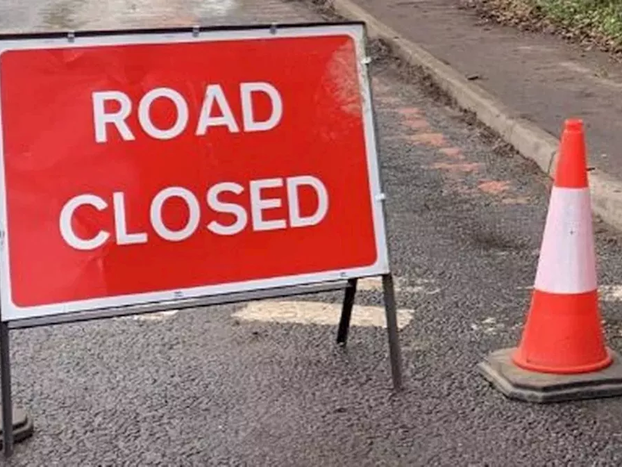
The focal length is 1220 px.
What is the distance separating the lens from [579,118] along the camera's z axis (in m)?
8.63

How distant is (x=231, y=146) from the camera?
4.22 m

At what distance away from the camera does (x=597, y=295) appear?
15.0 ft

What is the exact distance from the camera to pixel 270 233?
4264mm

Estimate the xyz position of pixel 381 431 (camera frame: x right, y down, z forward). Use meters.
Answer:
(0.24, 0.66, 4.08)

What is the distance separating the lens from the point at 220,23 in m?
14.8

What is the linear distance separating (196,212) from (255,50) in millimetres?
603

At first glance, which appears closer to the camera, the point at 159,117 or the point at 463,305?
the point at 159,117

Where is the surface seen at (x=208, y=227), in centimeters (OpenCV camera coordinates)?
(-35, -2, 420)

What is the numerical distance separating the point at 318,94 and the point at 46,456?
1.55m

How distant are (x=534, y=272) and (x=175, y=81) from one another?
2.33m

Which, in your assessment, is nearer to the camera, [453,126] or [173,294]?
[173,294]

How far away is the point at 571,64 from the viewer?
1104 cm

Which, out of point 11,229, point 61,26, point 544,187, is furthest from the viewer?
point 61,26

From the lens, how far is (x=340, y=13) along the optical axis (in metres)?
15.5

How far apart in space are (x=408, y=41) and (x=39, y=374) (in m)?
8.40

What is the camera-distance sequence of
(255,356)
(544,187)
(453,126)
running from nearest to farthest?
(255,356) < (544,187) < (453,126)

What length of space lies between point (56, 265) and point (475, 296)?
216 cm

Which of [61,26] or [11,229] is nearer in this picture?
[11,229]

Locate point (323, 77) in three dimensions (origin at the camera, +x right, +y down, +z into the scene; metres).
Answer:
(0.04, -0.55, 4.32)

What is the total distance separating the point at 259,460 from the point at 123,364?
0.95m

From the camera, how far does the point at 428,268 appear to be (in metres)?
5.82

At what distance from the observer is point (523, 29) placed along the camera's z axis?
43.5 ft
